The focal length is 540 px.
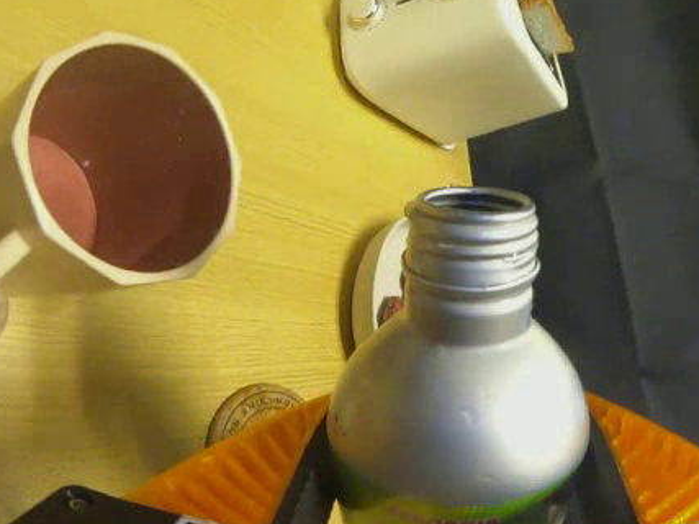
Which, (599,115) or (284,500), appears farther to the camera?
(599,115)

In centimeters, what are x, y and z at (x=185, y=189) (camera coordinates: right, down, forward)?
(-5.7, -2.7, 17.7)

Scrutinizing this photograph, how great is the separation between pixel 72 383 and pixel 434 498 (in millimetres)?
169

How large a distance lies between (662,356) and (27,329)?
0.68m

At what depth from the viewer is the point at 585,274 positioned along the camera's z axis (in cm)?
66.1

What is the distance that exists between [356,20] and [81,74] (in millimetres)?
329

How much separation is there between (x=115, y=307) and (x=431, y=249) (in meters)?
0.18

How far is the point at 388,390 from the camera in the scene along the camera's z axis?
4.35 inches

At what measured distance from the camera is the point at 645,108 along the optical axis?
0.63 metres

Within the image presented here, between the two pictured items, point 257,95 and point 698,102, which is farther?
point 698,102

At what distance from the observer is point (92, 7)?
243 millimetres

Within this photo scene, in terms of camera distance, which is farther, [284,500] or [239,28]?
[239,28]

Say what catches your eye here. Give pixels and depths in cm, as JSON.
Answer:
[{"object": "cup", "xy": [125, 158], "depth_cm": 19.6}, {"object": "bottle", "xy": [459, 436], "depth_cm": 10.2}]

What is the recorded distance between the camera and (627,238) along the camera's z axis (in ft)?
2.08

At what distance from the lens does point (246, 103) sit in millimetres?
337

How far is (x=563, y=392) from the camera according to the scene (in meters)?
0.11

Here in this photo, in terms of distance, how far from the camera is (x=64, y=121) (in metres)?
0.18

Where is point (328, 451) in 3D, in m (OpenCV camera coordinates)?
(-0.007, 0.055, 0.128)
